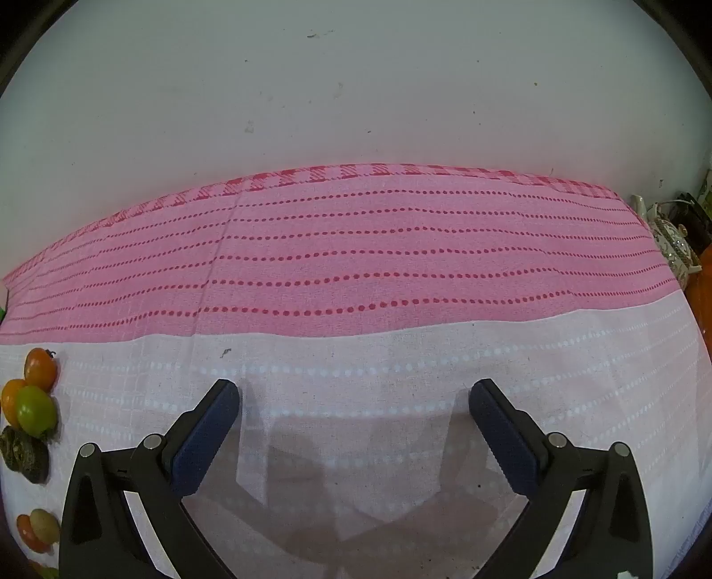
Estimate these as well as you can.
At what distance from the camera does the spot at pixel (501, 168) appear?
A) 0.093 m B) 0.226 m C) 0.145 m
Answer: B) 0.226 m
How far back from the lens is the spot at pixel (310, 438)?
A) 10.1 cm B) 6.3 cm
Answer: A) 10.1 cm
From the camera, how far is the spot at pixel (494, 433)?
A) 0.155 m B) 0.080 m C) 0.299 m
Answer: B) 0.080 m
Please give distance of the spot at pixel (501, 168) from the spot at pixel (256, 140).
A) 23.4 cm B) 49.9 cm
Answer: A) 23.4 cm
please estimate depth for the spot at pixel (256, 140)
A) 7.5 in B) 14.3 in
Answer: A) 7.5 in
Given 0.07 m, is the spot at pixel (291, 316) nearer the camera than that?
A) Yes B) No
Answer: B) No
